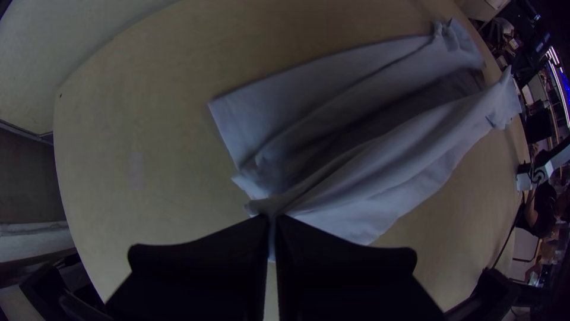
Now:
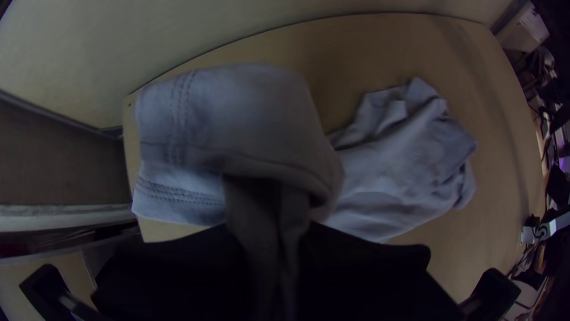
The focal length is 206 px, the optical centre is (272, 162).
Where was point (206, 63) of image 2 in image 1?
[135, 31]
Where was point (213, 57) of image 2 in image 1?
[143, 24]
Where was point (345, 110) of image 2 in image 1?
[297, 49]
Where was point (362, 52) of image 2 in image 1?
out of view
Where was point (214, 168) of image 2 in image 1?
moved
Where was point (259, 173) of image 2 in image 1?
moved
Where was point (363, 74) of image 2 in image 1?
[314, 15]
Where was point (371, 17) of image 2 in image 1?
out of view
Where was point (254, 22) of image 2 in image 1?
out of view
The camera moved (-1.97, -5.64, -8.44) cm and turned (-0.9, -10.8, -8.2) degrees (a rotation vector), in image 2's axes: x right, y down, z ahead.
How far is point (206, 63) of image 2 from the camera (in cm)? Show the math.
Same point in image 1: (135, 31)
Lens distortion: too large to triangulate
Depth by eye ≈ 33.8 cm
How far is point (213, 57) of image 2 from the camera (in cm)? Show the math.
Same point in image 1: (143, 24)
Lens distortion: too large to triangulate
Depth by eye ≈ 33.9 cm
